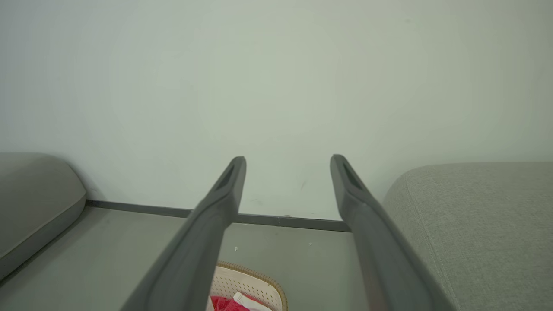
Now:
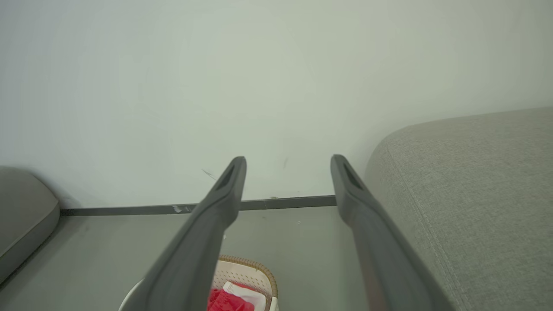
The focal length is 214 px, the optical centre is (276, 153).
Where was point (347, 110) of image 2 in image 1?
[369, 143]
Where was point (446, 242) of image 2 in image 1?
[455, 281]
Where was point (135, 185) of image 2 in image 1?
[160, 187]
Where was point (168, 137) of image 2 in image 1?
[198, 147]
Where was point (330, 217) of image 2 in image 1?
[342, 243]
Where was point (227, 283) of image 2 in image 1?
[237, 293]
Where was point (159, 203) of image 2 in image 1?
[178, 206]
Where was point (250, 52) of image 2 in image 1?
[286, 82]
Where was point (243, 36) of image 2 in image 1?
[282, 67]
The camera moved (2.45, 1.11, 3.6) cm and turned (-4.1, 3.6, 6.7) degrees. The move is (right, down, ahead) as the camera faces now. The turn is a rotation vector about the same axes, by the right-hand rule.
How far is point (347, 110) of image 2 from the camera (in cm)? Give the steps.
Match in image 1: (369, 143)
Lens distortion: small
Without the rotation = (369, 143) rotated by (4.1, -3.6, -6.7) degrees = (351, 118)
Shift in y = 118 − 110 = 8 px, too small to triangulate
Depth by eye ≈ 48.9 cm
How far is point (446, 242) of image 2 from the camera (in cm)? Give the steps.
Match in image 1: (455, 281)
Lens distortion: too large to triangulate
Depth by eye ≈ 20.8 cm
